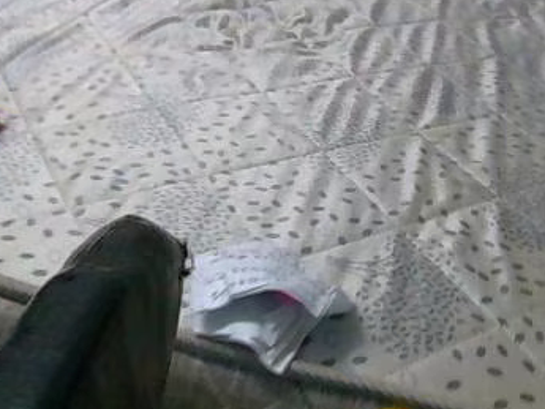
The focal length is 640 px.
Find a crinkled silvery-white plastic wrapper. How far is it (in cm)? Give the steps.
Position in the image: (255, 297)
Edge pixels: (194, 268), (313, 328)
Size in the image = √((313 − 194)² + (328 − 268)²) = 133 px
Real size ≈ 7.5 cm
Distance from the camera = focal length × real size ÷ size in the image = 640 × 7.5 ÷ 133 = 36.1 cm
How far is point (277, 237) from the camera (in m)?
0.424
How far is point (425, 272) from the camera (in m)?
0.418
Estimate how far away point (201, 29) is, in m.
0.652
